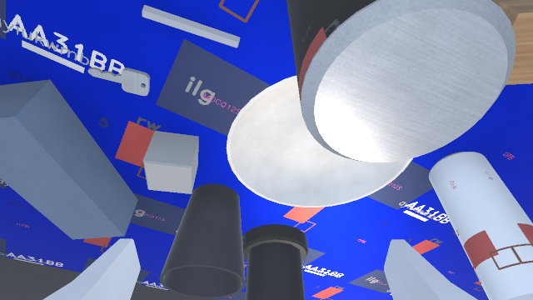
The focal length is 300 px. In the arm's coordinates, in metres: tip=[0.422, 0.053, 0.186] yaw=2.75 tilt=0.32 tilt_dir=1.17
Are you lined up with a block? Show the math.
Block: at (60, 163)
Spot straight below the gripper: (264, 94)
Error right in the picture ≈ -0.159 m
Error up in the picture ≈ -0.056 m
Picture right, in the arm's axes = (cos(yaw), sin(yaw)) = (cos(2.75), sin(2.75)) = (-0.924, 0.382)
Picture up, in the arm's axes = (-sin(yaw), cos(yaw)) = (-0.382, -0.924)
Move = error right · picture right + error up · picture up = -0.159 · (-0.924, 0.382) + (-0.056) · (-0.382, -0.924) = (0.168, -0.009) m
Goal = tip + move = (0.422, 0.053) + (0.168, -0.009) = (0.590, 0.044) m
Length of the move = √(0.168² + (-0.009)²) = 0.168 m
Lined up (within 0.02 m)? 0.168 ≥ 0.02, so no
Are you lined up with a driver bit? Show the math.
Driver bit: at (190, 26)
Spot straight below the gripper: (264, 94)
Error right in the picture ≈ -0.048 m
Error up in the picture ≈ 0.038 m
Picture right, in the arm's axes = (cos(yaw), sin(yaw)) = (cos(2.75), sin(2.75)) = (-0.924, 0.382)
Picture up, in the arm's axes = (-sin(yaw), cos(yaw)) = (-0.382, -0.924)
Move = error right · picture right + error up · picture up = -0.048 · (-0.924, 0.382) + 0.038 · (-0.382, -0.924) = (0.030, -0.053) m
Goal = tip + move = (0.422, 0.053) + (0.030, -0.053) = (0.452, 0.000) m
Length of the move = √(0.030² + (-0.053)²) = 0.061 m
Lined up (within 0.02 m)? 0.061 ≥ 0.02, so no
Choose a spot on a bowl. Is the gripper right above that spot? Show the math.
Bowl: at (295, 157)
Spot straight below the gripper: (264, 94)
Error right in the picture ≈ 0.031 m
Error up in the picture ≈ -0.088 m
Picture right, in the arm's axes = (cos(yaw), sin(yaw)) = (cos(2.75), sin(2.75)) = (-0.924, 0.382)
Picture up, in the arm's axes = (-sin(yaw), cos(yaw)) = (-0.382, -0.924)
Move = error right · picture right + error up · picture up = 0.031 · (-0.924, 0.382) + (-0.088) · (-0.382, -0.924) = (0.005, 0.093) m
Goal = tip + move = (0.422, 0.053) + (0.005, 0.093) = (0.427, 0.146) m
Length of the move = √(0.005² + 0.093²) = 0.093 m
Lined up (within 0.02 m)? 0.093 ≥ 0.02, so no
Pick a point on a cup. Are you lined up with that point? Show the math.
Cup: at (207, 246)
Spot straight below the gripper: (264, 94)
Error right in the picture ≈ -0.048 m
Error up in the picture ≈ -0.125 m
Picture right, in the arm's axes = (cos(yaw), sin(yaw)) = (cos(2.75), sin(2.75)) = (-0.924, 0.382)
Picture up, in the arm's axes = (-sin(yaw), cos(yaw)) = (-0.382, -0.924)
Move = error right · picture right + error up · picture up = -0.048 · (-0.924, 0.382) + (-0.125) · (-0.382, -0.924) = (0.092, 0.097) m
Goal = tip + move = (0.422, 0.053) + (0.092, 0.097) = (0.514, 0.150) m
Length of the move = √(0.092² + 0.097²) = 0.134 m
Lined up (within 0.02 m)? 0.134 ≥ 0.02, so no
